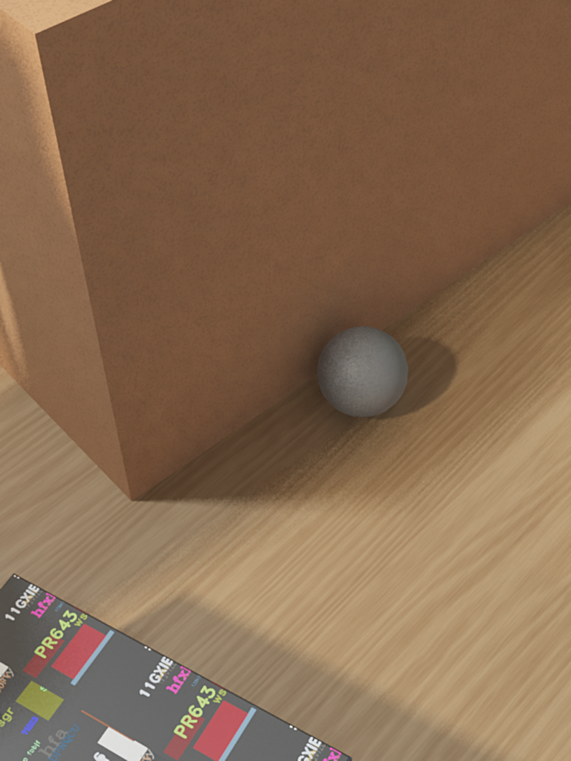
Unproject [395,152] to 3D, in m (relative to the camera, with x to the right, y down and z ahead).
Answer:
(0.045, -0.093, 0.449)

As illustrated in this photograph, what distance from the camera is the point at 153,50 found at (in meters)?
0.331

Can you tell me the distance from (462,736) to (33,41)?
10.77 inches

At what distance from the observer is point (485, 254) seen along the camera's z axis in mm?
556

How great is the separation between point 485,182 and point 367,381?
0.393ft

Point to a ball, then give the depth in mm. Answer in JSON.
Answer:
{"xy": [362, 371], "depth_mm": 464}

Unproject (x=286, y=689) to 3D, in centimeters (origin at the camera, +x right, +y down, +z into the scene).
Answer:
(0.0, 11.4, 40.8)

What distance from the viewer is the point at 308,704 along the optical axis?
404 millimetres

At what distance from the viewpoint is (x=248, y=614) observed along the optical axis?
429 millimetres

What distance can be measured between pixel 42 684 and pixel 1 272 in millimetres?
173

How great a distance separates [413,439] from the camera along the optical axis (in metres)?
0.484

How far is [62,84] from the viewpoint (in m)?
0.315

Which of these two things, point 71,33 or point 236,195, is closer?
point 71,33

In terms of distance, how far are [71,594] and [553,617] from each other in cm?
18.8

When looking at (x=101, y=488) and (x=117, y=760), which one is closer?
(x=117, y=760)

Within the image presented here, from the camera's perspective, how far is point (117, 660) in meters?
0.342

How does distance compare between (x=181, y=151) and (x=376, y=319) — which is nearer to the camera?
(x=181, y=151)

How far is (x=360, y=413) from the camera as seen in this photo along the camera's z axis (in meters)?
0.476
